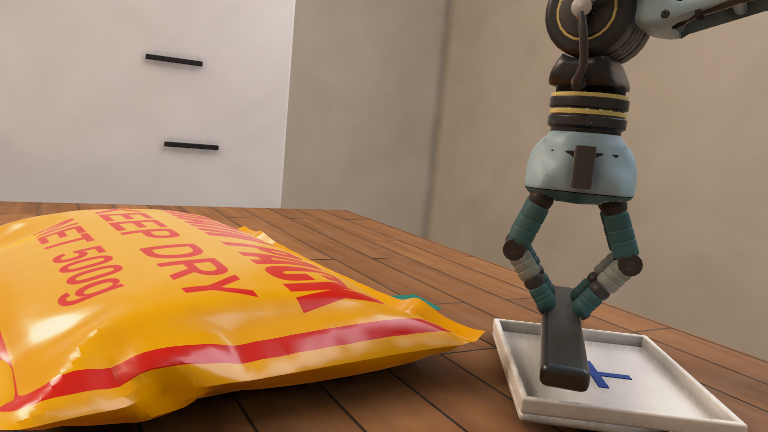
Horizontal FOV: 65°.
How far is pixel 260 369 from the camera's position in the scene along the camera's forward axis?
1.156 feet

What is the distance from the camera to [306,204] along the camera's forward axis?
2.846m

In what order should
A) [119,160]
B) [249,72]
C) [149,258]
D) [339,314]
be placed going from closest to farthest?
[339,314] → [149,258] → [119,160] → [249,72]

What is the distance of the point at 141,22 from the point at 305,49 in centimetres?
138.2

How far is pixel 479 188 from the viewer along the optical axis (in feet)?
9.209

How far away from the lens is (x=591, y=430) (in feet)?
1.271

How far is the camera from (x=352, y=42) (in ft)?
9.271

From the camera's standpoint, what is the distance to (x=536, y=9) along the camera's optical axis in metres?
2.498

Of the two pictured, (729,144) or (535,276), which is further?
(729,144)

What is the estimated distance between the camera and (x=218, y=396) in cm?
38.5

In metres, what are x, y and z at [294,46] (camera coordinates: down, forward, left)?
(-0.760, 2.695, 0.401)

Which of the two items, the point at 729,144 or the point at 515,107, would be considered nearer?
the point at 729,144

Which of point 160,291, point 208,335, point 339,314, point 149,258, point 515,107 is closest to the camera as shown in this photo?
point 208,335

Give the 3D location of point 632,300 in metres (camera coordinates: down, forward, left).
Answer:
(0.290, 2.064, -0.853)

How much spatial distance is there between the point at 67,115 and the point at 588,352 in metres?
1.261

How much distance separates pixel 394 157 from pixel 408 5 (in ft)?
2.436

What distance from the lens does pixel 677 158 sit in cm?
192.6

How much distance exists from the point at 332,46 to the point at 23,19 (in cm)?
163.4

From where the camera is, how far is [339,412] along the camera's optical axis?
0.379m

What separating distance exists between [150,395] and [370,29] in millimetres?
2725

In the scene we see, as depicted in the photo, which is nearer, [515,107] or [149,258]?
[149,258]

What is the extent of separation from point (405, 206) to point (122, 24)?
6.297ft

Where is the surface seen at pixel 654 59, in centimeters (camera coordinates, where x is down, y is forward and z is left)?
(-52.2, 200.5, -90.3)
